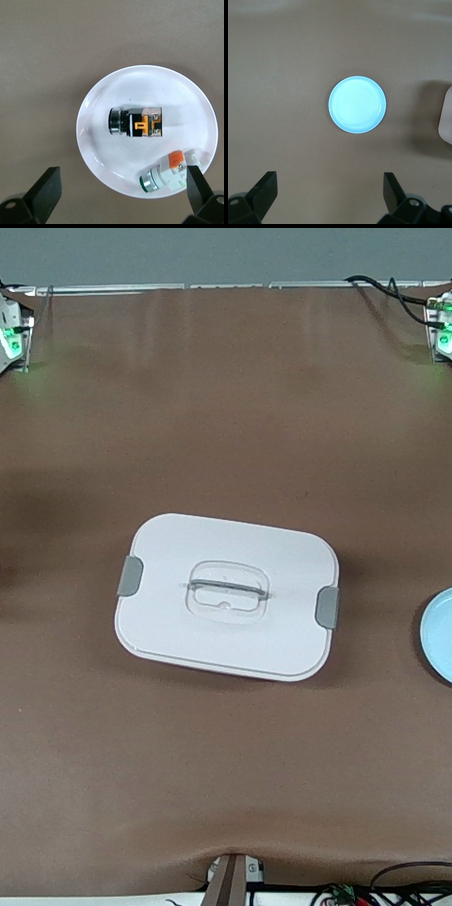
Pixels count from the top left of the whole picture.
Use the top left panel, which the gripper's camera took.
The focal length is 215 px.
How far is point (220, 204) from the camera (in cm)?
10.0
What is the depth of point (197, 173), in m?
0.133
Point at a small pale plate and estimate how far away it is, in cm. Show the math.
Location: (96, 149)
Endpoints: (95, 175), (198, 87)
Apparent size = √((198 − 95)² + (175 − 87)²) = 135 px
True size ≈ 18.4 cm
Distance from the camera = focal length × true size ÷ apparent size = 215 × 18.4 ÷ 135 = 29.3 cm
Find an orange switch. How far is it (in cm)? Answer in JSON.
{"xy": [137, 125], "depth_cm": 25.8}
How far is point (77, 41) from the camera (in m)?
0.283
